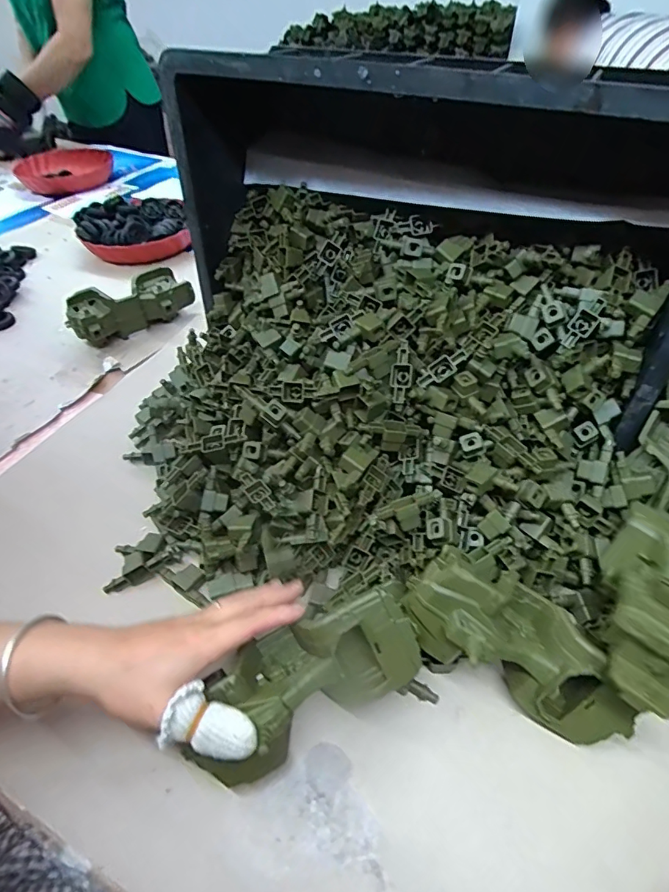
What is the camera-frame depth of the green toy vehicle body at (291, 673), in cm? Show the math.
Edges: (185, 757), (405, 613)
True span across the view ≈ 19.2 cm
Apparent span = √((405 - 185)² + (757 - 613)²) = 263 px
Focal length ≈ 480 px
Distance = focal length · true span / apparent span = 480 · 19.2 / 263 = 35.0 cm
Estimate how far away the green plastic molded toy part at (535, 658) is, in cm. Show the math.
Edges: (409, 581), (635, 721)
True span across the view ≈ 20.1 cm
Apparent span = √((635 - 409)² + (721 - 581)²) = 266 px
Distance = focal length · true span / apparent span = 480 · 20.1 / 266 = 36.3 cm
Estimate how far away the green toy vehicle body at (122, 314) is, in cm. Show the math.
Edges: (68, 327), (190, 282)
True span across the view ≈ 20.6 cm
Apparent span = √((190 - 68)² + (327 - 282)²) = 130 px
Distance = focal length · true span / apparent span = 480 · 20.6 / 130 = 76.1 cm
